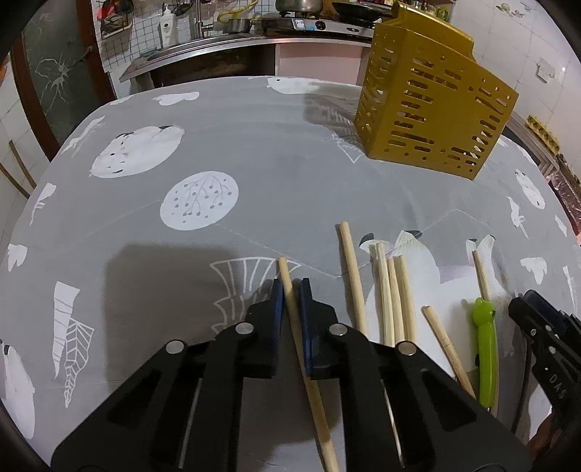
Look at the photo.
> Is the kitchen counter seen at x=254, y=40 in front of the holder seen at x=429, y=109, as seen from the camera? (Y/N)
N.
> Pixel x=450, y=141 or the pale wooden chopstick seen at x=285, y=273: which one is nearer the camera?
The closer one is the pale wooden chopstick seen at x=285, y=273.
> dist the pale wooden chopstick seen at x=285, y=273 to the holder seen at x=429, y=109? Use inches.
Looks like 7.1 inches.
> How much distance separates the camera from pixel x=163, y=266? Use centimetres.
Roughly 12.6 centimetres from the viewpoint.
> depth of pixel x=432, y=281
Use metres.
Around 0.130 metres.
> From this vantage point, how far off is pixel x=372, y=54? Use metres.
Close to 0.162 metres.
